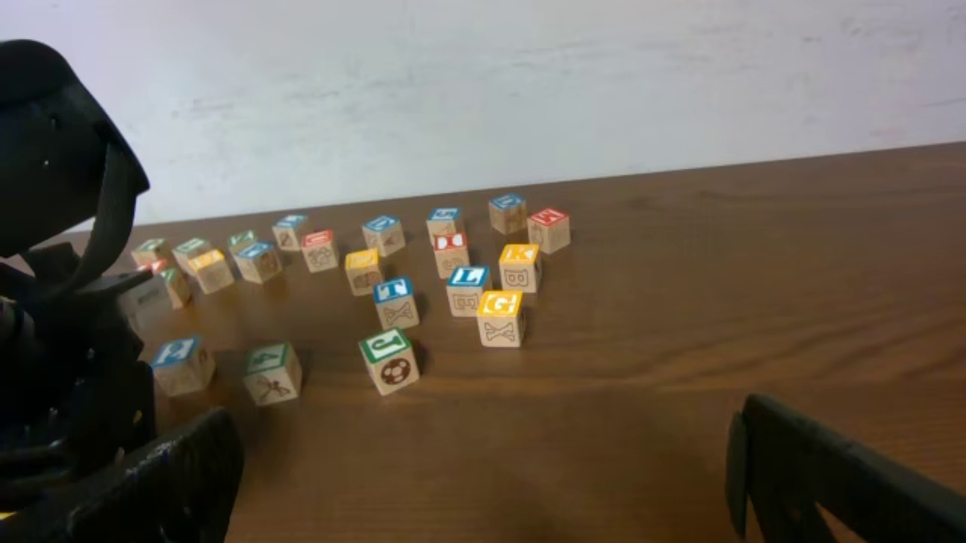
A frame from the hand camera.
<question>Could you tell me how far to the left or right the yellow block at 501,302 is from the fingers? Answer in m. Positive means left.</question>
<answer>-0.015</answer>
<question>How far ahead, along the approach direction, is the yellow block at 501,302 from the gripper fingers? Answer in m.</question>
<answer>0.242</answer>
